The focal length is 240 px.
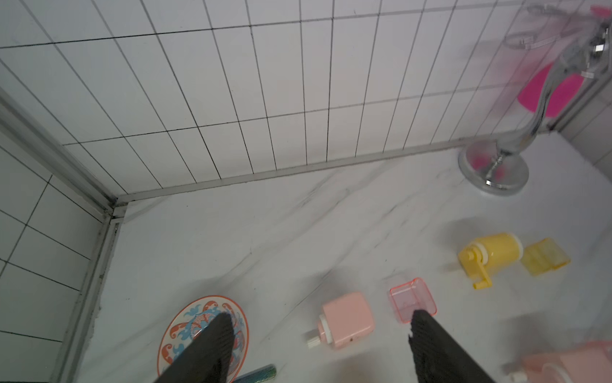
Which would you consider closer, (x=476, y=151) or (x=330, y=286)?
(x=330, y=286)

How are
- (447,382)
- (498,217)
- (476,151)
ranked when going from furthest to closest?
1. (476,151)
2. (498,217)
3. (447,382)

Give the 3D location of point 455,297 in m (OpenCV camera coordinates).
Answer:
(0.259, 0.172, 0.428)

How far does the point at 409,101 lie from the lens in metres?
0.51

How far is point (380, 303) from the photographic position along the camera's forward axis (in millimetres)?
422

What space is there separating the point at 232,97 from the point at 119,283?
1.200ft

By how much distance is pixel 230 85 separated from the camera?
418 mm

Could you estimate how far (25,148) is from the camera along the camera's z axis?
418mm

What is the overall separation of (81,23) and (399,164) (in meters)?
0.61

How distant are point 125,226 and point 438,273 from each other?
2.011ft

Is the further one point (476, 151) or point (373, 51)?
point (476, 151)

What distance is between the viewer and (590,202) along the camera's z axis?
536 mm

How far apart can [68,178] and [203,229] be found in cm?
27.6

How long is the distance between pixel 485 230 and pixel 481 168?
14.3 cm

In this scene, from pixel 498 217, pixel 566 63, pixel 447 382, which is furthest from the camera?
pixel 498 217

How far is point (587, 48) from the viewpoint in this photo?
1.150 ft

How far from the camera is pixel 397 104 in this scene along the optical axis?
510 mm

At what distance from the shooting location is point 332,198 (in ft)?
1.77

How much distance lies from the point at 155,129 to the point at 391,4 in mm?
455

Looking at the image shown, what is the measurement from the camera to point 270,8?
1.119 ft

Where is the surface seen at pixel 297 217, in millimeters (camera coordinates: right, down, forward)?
(-17, 49, 512)

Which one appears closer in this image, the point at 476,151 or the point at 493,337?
the point at 493,337

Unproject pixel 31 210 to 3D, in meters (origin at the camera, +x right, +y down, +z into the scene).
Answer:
(-0.462, 0.029, 0.417)
